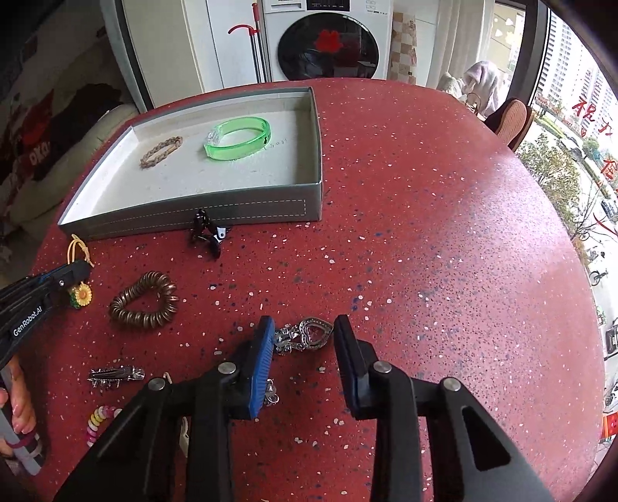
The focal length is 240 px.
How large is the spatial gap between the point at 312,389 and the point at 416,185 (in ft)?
0.612

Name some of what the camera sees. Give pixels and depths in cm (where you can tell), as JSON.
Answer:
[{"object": "yellow cord bracelet", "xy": [79, 249]}, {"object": "bronze coil hair tie", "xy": [145, 299]}, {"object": "green bangle", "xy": [238, 138]}, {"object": "silver barrette", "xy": [114, 375], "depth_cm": 11.3}, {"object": "pastel bead bracelet", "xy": [99, 423]}, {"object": "grey tray", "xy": [193, 216]}]

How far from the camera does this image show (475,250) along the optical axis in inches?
6.09

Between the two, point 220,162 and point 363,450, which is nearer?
point 363,450

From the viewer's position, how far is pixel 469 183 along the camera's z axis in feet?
0.639

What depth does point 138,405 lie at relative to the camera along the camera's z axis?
1.97 inches

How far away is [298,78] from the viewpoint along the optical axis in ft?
3.047

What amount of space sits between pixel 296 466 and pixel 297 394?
0.145ft

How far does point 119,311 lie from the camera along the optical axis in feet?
0.402

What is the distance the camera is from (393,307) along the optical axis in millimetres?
138

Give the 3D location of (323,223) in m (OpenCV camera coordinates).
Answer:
(0.015, -0.030, 0.173)

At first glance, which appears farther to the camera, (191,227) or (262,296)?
(191,227)

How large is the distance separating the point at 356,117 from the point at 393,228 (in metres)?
0.190

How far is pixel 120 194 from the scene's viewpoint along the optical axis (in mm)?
211

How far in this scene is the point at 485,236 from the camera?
161mm

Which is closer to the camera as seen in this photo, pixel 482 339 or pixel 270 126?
pixel 482 339

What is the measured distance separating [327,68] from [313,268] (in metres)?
1.216

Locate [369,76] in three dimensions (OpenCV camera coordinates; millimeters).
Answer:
(338, -956, 894)
